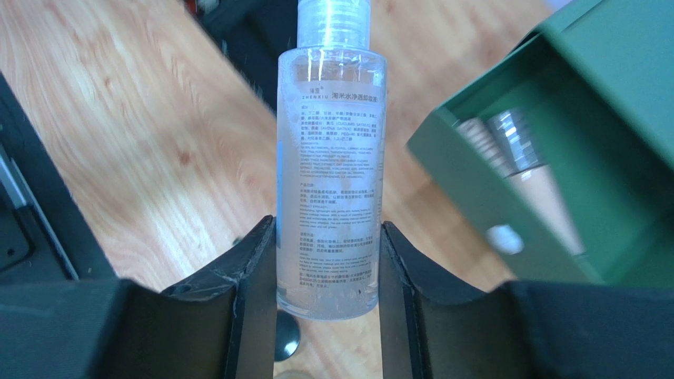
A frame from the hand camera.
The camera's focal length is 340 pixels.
1. What is the distance between the camera and the surface at (211,359) in m?
0.063 meters
2. What is the distance between the camera and the bottle at (330,158) in m?
0.115 meters
3. What is the distance between the camera and the surface at (376,246) in m?
0.127 meters
4. What is the distance between the camera and the surface at (537,220) in m?
0.193 meters
5. What is the distance between the camera and the surface at (634,247) in m?
0.262 meters
6. What is the distance between the camera and the surface at (492,221) in m?
0.229 meters
7. Nearer to camera: the surface at (671,179), or the surface at (89,63)?
The surface at (671,179)
8. Work out how far the surface at (89,63) is from the bottle at (330,158). [m]
0.419 meters
